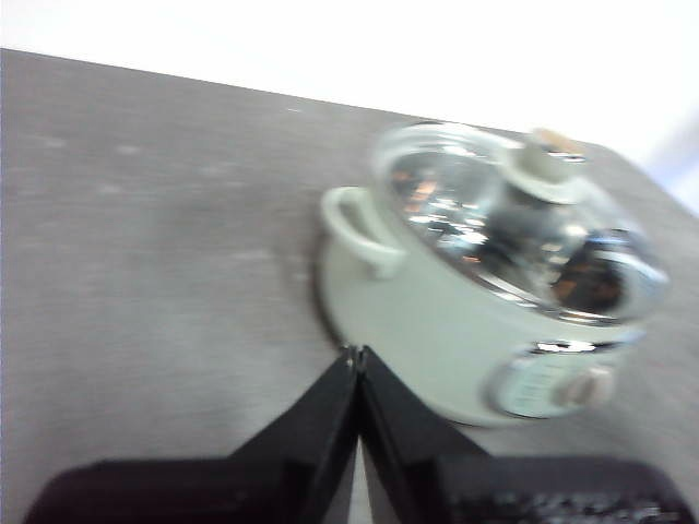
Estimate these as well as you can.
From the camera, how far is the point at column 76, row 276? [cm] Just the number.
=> 36.4
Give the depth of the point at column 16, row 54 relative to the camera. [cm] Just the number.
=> 56.4
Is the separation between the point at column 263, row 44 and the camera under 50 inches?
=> yep
